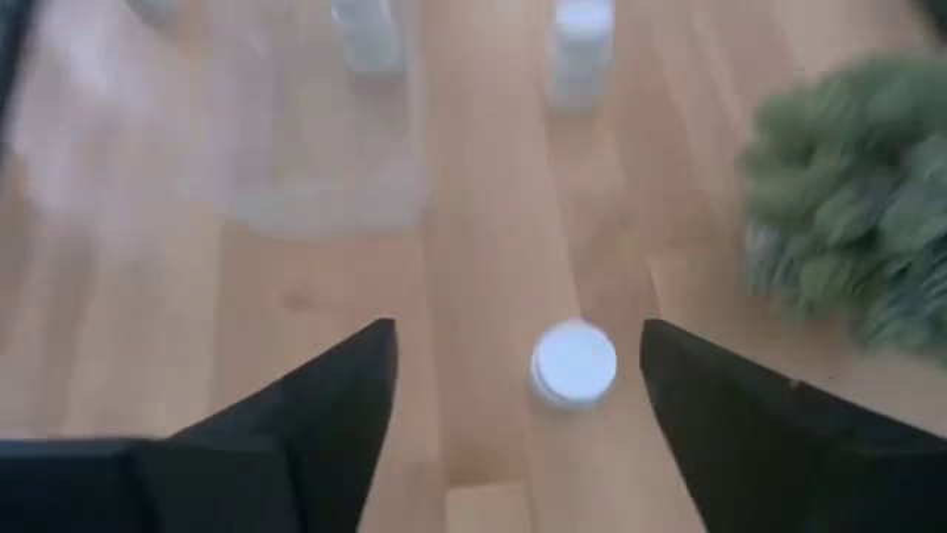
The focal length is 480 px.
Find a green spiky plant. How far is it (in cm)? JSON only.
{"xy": [844, 160], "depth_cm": 19.8}
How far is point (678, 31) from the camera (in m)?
0.355
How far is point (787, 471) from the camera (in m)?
0.061
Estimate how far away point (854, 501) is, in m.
0.052
